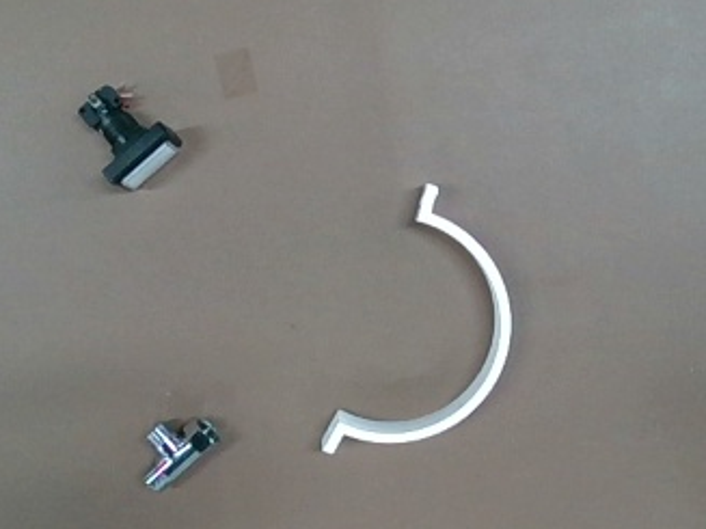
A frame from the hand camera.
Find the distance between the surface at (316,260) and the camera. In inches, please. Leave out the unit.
22.5
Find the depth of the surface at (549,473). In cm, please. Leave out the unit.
58.5
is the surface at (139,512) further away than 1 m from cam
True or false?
false
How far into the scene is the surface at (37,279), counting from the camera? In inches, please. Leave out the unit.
22.4
